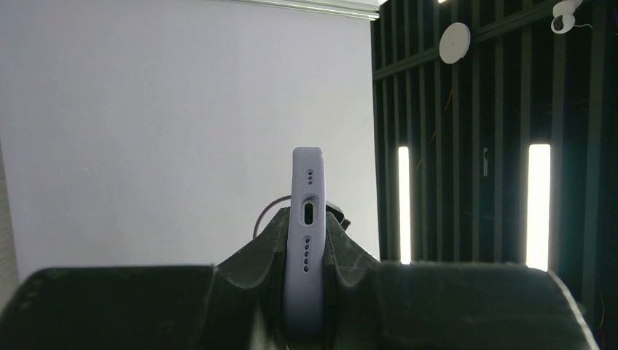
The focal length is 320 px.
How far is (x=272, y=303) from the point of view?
0.234 feet

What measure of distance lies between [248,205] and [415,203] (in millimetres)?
1923

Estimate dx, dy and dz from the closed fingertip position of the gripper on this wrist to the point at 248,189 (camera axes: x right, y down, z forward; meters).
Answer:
(-0.161, 0.018, 0.711)

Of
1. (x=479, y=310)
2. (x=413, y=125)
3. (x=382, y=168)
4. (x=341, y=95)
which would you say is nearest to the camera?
(x=479, y=310)

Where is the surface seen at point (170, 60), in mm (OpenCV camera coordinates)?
(-335, -281, 760)

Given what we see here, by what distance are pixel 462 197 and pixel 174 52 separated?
1.938m

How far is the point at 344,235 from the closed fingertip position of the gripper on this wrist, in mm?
46

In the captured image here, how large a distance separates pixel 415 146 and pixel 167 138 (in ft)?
6.681

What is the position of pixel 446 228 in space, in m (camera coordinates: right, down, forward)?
(0.982, 0.377, 2.243)

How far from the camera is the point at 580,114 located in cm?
149.1

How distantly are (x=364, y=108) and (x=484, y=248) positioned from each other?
4.933 feet

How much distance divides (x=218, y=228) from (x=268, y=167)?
212 millimetres

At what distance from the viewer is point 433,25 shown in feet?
7.068

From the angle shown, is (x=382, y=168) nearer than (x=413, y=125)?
No

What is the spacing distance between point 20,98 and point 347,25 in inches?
32.69

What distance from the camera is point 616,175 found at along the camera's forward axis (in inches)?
55.23

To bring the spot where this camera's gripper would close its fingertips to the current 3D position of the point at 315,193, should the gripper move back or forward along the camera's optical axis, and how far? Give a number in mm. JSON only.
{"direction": "back", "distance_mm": 38}

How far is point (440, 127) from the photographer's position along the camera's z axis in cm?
215.5

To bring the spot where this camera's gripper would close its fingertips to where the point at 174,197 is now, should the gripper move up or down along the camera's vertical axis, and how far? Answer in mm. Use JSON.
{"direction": "down", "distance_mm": 35}

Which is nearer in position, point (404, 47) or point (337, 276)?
point (337, 276)

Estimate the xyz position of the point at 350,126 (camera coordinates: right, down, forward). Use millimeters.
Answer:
(130, -152, 975)

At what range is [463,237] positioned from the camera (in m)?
2.130

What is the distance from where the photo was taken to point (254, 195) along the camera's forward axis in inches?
34.18

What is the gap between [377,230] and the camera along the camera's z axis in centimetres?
104.5

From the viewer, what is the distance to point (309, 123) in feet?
3.013

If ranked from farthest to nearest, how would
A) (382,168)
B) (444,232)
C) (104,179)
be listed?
(382,168)
(444,232)
(104,179)

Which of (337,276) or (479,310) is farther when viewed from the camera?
(337,276)
